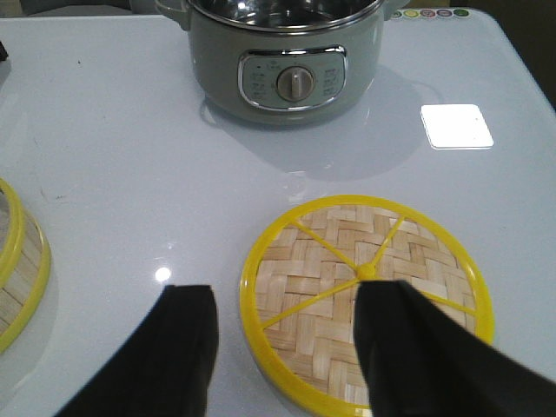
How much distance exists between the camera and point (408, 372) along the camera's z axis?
0.081m

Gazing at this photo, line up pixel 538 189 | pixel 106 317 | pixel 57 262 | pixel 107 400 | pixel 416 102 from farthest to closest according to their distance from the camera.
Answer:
pixel 416 102
pixel 538 189
pixel 57 262
pixel 106 317
pixel 107 400

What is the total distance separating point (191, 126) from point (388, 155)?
251mm

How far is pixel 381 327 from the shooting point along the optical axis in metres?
0.093

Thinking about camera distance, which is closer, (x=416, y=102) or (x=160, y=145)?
(x=160, y=145)

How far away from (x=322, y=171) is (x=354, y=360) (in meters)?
0.231

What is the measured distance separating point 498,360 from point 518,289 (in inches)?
15.20

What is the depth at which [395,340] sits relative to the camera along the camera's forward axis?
8.9 cm

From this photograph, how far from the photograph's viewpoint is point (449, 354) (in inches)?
3.02

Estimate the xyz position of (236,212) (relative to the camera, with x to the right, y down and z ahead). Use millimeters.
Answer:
(-42, 15, 464)

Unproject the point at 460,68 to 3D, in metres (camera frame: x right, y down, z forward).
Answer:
(0.270, -0.190, 0.630)

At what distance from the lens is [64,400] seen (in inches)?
13.58

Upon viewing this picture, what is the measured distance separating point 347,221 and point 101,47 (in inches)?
19.37

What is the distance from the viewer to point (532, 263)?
1.389 ft

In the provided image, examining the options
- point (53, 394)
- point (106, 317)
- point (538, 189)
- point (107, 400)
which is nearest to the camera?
point (107, 400)

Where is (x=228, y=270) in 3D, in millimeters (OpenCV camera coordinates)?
(-45, 71, 419)

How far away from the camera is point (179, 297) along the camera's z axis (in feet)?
0.332

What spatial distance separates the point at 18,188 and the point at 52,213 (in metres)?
0.060

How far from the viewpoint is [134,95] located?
592 mm

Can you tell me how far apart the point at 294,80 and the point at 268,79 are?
0.028 m

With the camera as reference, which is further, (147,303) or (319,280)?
(147,303)

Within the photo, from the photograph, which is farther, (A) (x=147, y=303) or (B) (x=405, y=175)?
(B) (x=405, y=175)

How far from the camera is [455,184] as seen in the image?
0.488m
